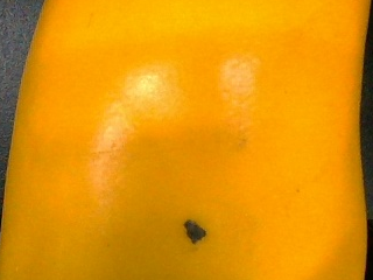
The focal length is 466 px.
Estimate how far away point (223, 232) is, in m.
0.064
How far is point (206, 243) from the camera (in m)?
0.064
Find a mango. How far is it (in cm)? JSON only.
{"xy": [187, 113], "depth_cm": 6.5}
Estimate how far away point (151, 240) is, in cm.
6.4
